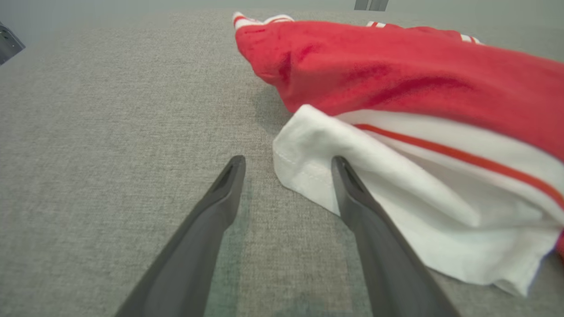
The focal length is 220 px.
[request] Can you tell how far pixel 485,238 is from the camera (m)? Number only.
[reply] 0.087
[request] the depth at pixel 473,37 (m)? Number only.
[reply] 0.209
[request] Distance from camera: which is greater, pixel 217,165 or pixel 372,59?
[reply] pixel 217,165
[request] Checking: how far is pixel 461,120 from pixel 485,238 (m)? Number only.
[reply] 0.054
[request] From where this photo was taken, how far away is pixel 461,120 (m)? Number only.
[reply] 0.077
